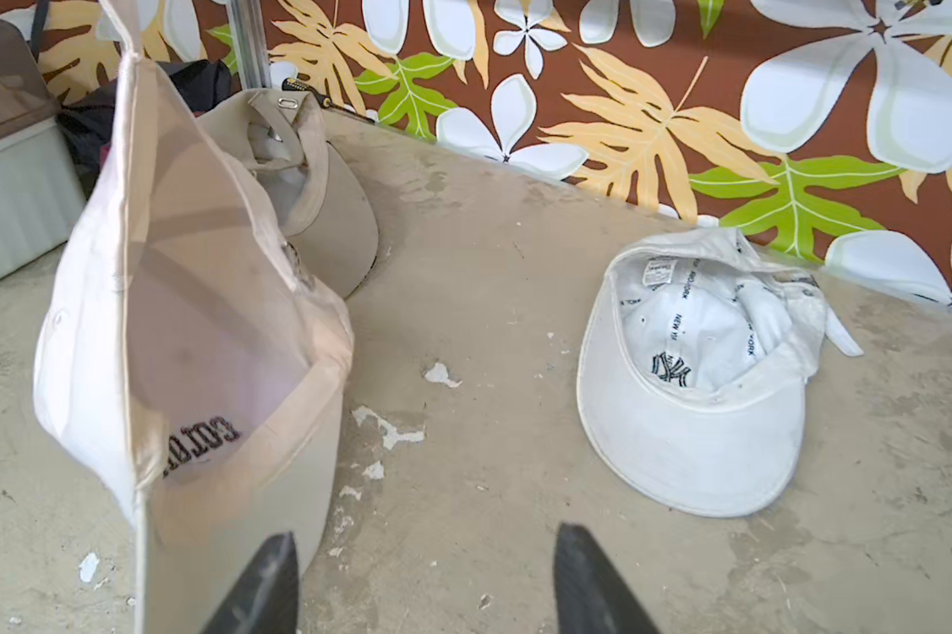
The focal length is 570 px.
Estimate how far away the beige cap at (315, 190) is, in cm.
59.1
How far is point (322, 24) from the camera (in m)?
0.872
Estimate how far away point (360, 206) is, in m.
0.590
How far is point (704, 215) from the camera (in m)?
0.675
